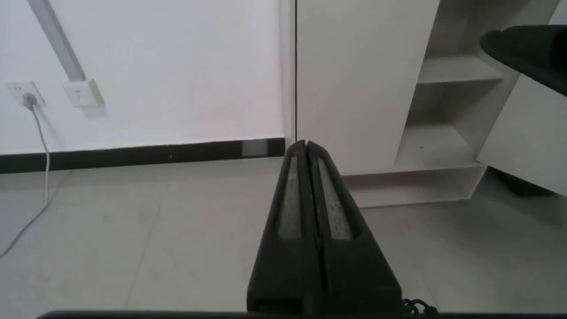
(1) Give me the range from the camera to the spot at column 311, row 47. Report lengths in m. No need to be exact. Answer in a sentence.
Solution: I'd estimate 0.44 meters.
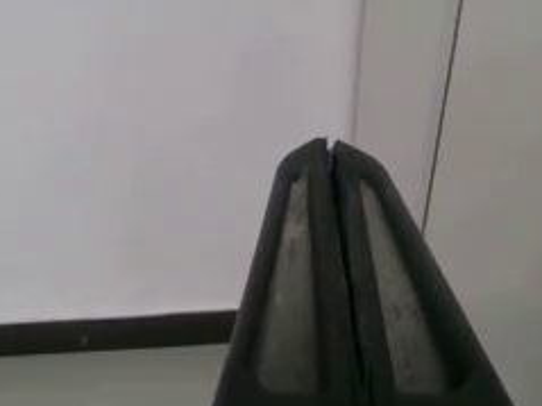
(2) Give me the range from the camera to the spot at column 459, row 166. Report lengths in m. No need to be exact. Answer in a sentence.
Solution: I'd estimate 0.49 meters.
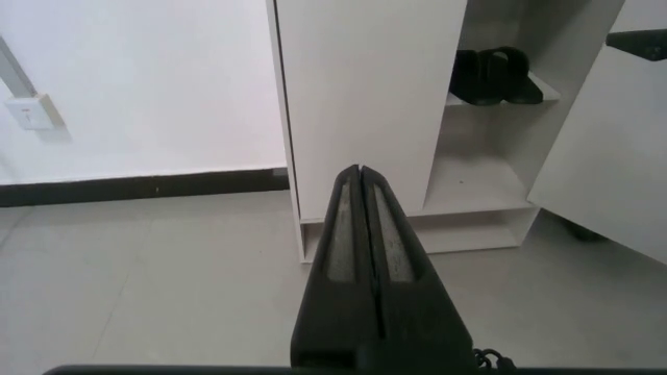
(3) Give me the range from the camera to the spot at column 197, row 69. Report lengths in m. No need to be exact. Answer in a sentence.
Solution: I'd estimate 0.60 meters.
